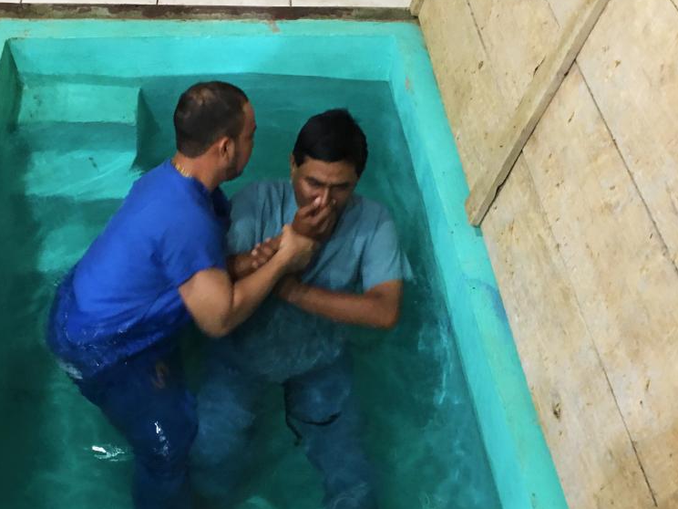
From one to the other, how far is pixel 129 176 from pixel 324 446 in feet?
4.41

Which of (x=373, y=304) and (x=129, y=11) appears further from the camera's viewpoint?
(x=129, y=11)

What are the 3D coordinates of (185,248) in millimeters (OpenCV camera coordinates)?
(-362, -14, 1681)

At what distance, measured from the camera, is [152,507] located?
5.97 ft

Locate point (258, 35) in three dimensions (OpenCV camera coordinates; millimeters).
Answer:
(-322, -864, 2881)

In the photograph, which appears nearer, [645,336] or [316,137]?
[645,336]

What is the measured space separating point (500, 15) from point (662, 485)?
1.46m

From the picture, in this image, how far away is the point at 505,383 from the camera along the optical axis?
1.95 m

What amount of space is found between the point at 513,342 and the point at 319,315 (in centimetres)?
54

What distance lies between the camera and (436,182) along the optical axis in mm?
2466

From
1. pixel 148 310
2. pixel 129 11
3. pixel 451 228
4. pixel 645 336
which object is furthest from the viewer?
pixel 129 11

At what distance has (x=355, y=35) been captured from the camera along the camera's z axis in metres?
2.95

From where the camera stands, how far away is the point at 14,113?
2714 millimetres

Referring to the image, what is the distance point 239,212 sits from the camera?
201 cm

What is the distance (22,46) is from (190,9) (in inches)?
26.4

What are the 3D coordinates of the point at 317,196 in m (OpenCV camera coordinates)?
(-0.06, -0.15, 1.85)

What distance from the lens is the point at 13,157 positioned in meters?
2.62

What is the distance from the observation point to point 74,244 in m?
2.52

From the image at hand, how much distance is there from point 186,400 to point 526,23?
1419 mm

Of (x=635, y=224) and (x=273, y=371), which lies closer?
(x=635, y=224)

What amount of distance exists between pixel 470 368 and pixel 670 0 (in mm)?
1075

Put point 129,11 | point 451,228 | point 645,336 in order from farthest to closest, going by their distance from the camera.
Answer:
point 129,11 > point 451,228 > point 645,336

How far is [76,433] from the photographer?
6.82 ft
